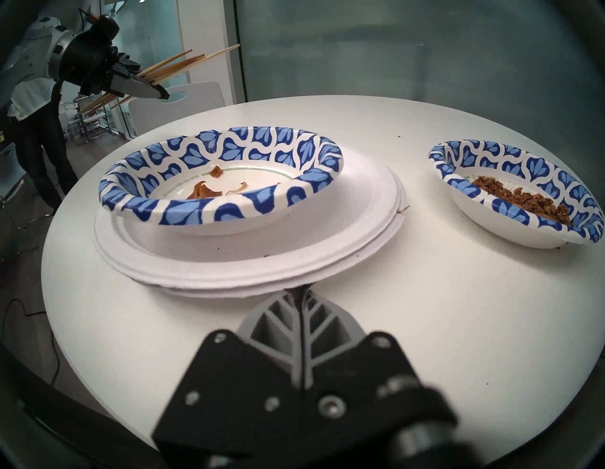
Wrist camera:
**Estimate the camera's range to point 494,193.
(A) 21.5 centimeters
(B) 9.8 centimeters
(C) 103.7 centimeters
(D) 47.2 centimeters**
(A)

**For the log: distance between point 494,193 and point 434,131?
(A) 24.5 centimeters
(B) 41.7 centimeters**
(A)

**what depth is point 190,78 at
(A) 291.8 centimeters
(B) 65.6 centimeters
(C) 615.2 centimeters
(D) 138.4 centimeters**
(D)

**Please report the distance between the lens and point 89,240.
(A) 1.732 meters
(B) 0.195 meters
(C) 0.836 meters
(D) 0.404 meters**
(B)

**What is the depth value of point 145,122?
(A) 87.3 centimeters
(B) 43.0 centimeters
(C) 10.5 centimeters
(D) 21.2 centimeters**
(A)

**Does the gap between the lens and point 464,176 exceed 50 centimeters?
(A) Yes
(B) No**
(B)

